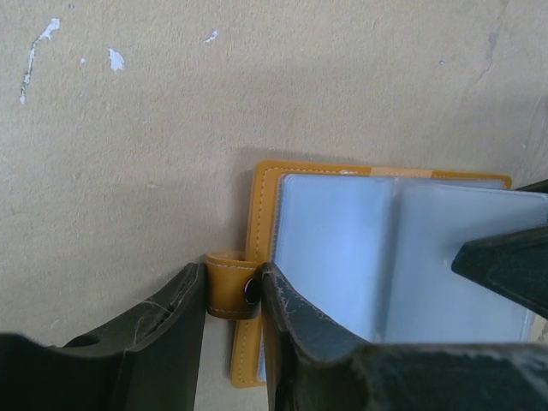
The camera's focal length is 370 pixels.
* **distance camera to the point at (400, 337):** 172mm
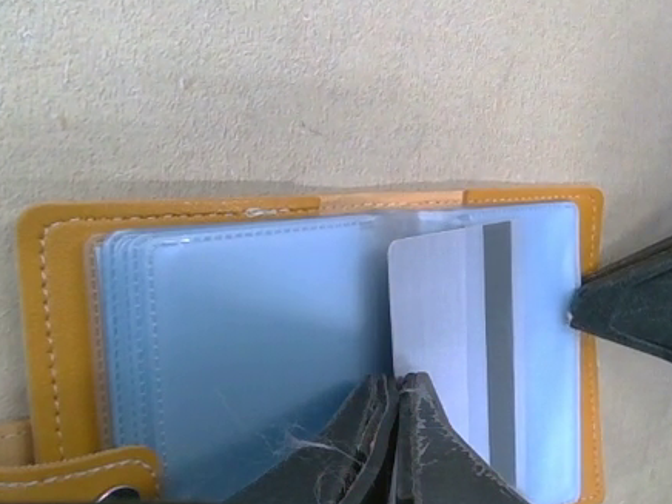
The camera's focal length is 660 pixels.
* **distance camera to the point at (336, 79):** 154mm
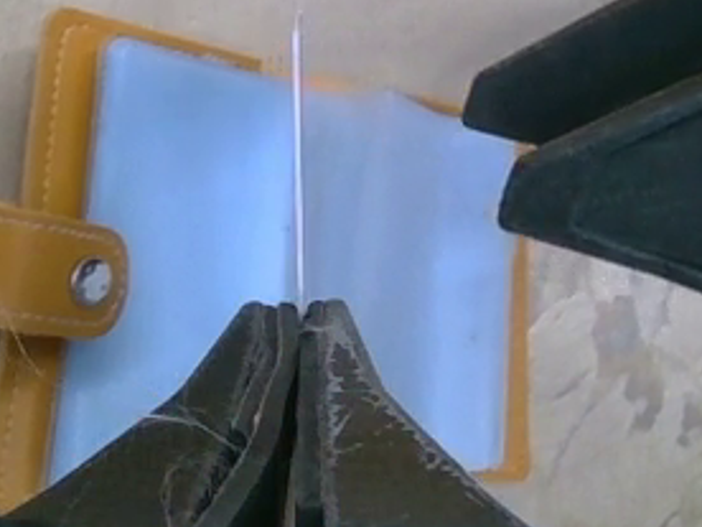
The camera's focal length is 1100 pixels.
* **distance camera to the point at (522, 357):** 311mm
